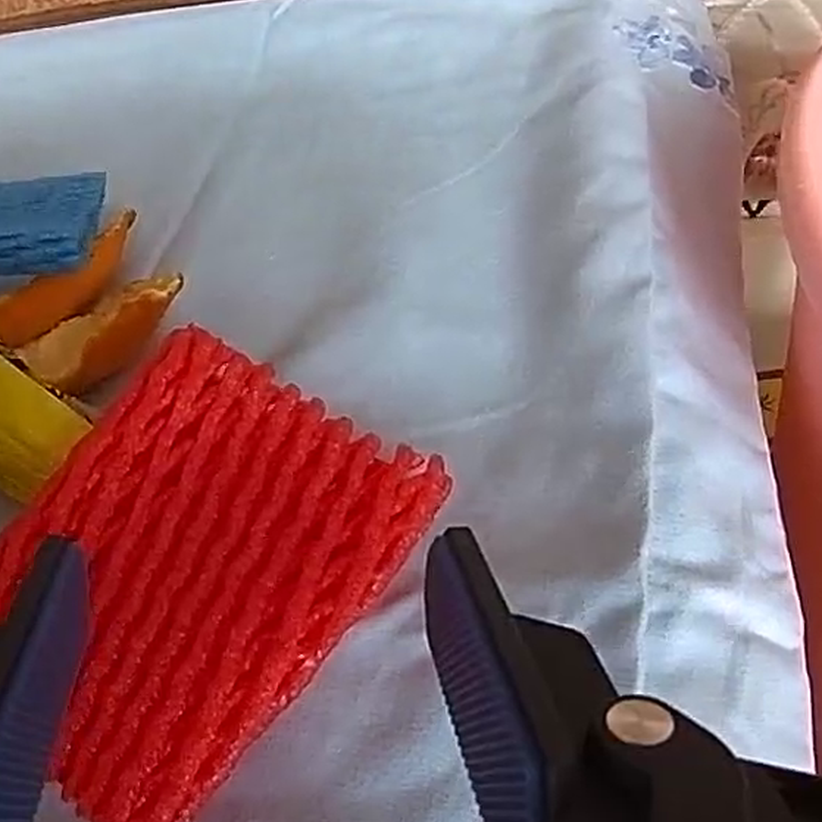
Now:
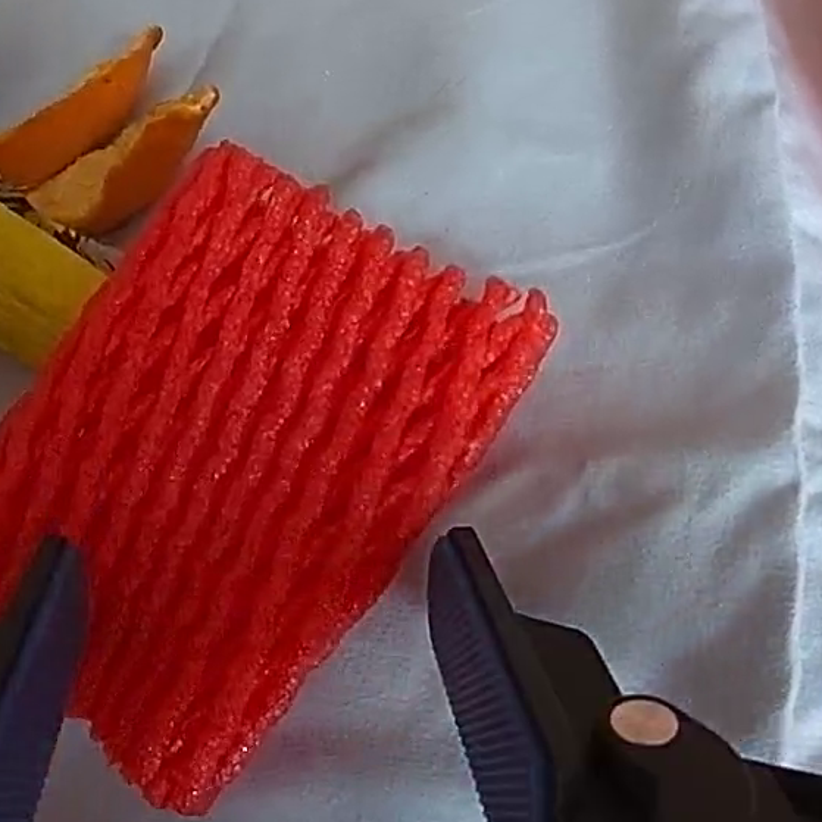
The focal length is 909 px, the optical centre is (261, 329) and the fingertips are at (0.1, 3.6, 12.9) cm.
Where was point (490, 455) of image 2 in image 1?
[393, 585]
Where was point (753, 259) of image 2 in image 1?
[618, 421]
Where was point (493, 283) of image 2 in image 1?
[402, 449]
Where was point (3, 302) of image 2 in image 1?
[0, 440]
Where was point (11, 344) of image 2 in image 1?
[2, 481]
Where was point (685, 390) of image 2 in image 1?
[553, 530]
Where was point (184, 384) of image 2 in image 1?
[149, 514]
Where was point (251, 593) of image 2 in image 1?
[203, 683]
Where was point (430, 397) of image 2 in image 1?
[348, 537]
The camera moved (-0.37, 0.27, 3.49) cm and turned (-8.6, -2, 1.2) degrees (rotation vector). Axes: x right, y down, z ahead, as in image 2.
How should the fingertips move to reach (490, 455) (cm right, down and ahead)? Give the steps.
Match in image 1: (393, 585)
Lens distortion: small
Without the rotation = (393, 585) rotated by (8.6, 2, -1.2) degrees = (425, 441)
Shift in x = 425 - 490 = -65 px
Pixels from centre = 425 - 261 = 164 px
Depth = (focal length × move right - pixels from centre × move ahead) / shift = (909 × (-0.37) - 164 × 3.49) / (-65) = (-336.33 - 572.36) / (-65) = -908.69 / (-65) = 14.0 cm
Right of the camera = (x - centre x) × depth / focal length = (490 - 261) × 14.0 / 909 = 3.5 cm
Down from the camera = (y - centre y) × depth / focal length = (455 - 329) × 14.0 / 909 = 1.9 cm
From the fingertips = (right, down, depth) - fingertips = (3.5, 1.9, 14.0) - (0.1, 3.6, 12.9) = (3.4, -1.7, 1.1) cm
Between the fingers? maybe
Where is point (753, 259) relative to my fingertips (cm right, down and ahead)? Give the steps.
Match in image 1: (618, 421)
Lens distortion: too large to triangulate
Depth ≈ 13.3 cm
Right of the camera ≈ 8.1 cm
Down from the camera ≈ -1.1 cm
From the fingertips = (right, down, depth) - fingertips = (8.1, -1.1, 13.3) - (0.1, 3.6, 12.9) = (8.0, -4.7, 0.4) cm
Between the fingers? no
